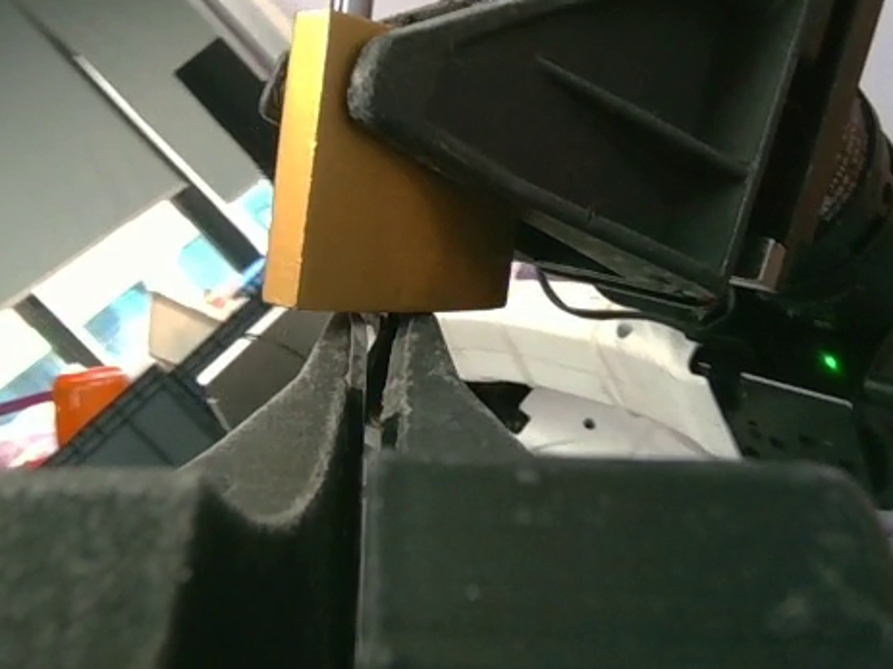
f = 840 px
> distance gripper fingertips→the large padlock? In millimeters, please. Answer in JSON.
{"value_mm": 19}
